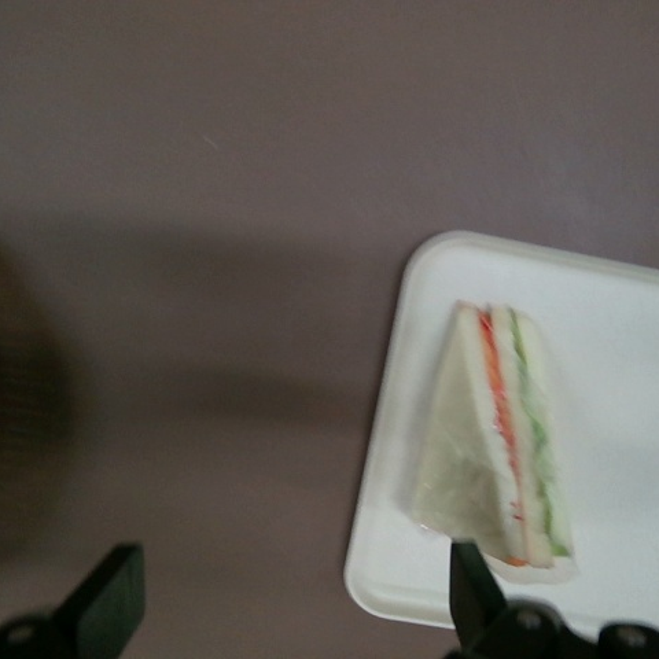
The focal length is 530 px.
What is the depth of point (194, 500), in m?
0.354
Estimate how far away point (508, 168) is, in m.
0.318
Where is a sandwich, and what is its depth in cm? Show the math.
Position in the image: (488, 490)
Opposite edges: (490, 554), (508, 308)
Size in pixels = √((508 - 490)² + (554 - 308)²) = 247 px
Real size ≈ 14.4 cm
Distance from the camera = focal length × real size / size in pixels = 530 × 14.4 / 247 = 30.9 cm
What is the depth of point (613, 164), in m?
0.319
